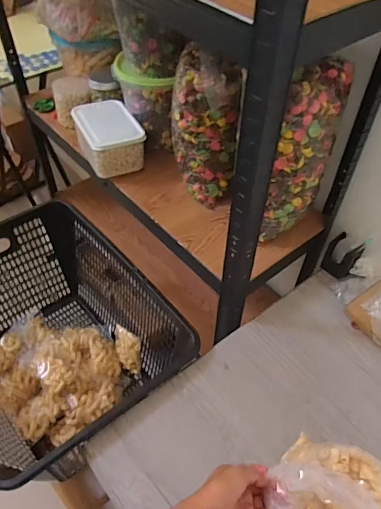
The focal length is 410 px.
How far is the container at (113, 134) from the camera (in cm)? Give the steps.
Opposite edges: (101, 101), (122, 176)
Actual size: about 18.1 cm
Size in the image = sqrt((122 - 101)^2 + (176 - 101)^2) = 78 px
Depth = focal length * actual size / size in the image = 410 * 18.1 / 78 = 95.1 cm
